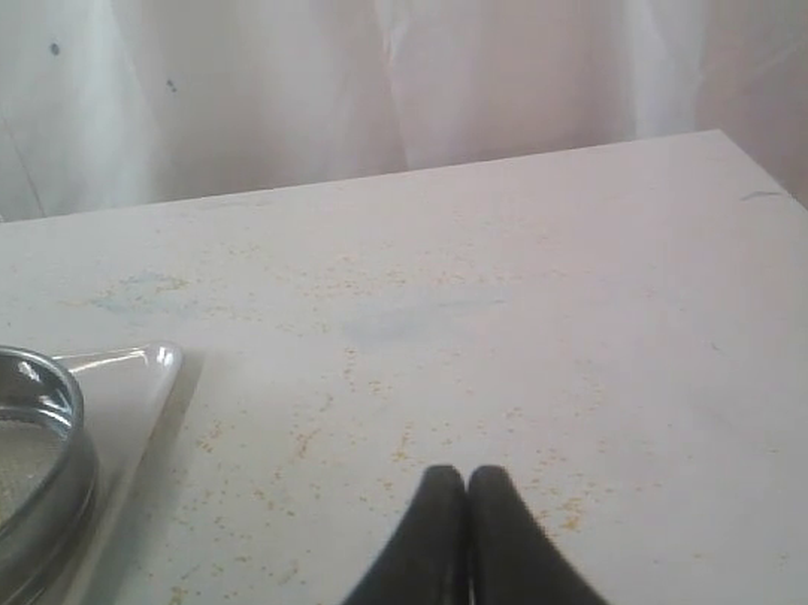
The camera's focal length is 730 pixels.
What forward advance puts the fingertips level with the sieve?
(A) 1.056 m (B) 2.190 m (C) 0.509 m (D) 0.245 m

(D) 0.245 m

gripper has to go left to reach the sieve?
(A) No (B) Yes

(B) Yes

